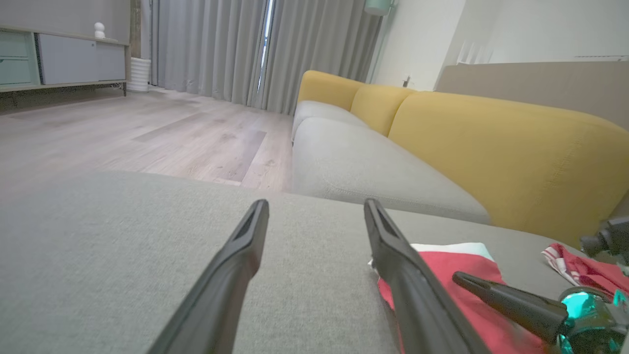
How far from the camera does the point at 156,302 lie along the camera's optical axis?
0.189 m

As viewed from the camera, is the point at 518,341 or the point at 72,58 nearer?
the point at 518,341

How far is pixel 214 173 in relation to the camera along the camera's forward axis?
1.268 m

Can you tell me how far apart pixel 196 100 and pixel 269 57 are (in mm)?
1150

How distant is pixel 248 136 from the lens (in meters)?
2.043

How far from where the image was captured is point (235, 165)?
56.14 inches

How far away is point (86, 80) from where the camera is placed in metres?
1.817

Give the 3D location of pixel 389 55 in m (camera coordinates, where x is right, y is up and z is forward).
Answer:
(0.867, 1.523, 2.748)

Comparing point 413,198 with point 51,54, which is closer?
point 413,198

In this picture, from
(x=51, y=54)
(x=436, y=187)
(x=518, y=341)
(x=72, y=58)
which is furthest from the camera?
(x=72, y=58)

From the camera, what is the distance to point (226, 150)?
5.332ft

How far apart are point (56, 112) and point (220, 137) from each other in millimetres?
1073

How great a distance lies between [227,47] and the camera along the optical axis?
3187mm

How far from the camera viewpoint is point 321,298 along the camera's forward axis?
0.746ft

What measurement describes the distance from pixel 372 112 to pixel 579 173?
1.528 meters

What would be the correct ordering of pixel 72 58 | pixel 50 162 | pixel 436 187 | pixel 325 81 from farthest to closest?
pixel 325 81 → pixel 72 58 → pixel 50 162 → pixel 436 187

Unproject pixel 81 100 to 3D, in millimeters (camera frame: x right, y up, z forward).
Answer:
(-1935, 728, 1908)

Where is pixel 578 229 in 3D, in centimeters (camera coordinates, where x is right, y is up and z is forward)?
(78.6, -12.5, 67.7)

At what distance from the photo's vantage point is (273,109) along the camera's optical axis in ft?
11.671

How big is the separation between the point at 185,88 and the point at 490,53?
3527 millimetres

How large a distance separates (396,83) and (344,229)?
248.6cm

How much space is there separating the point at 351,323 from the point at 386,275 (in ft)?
0.515

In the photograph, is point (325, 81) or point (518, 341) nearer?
point (518, 341)
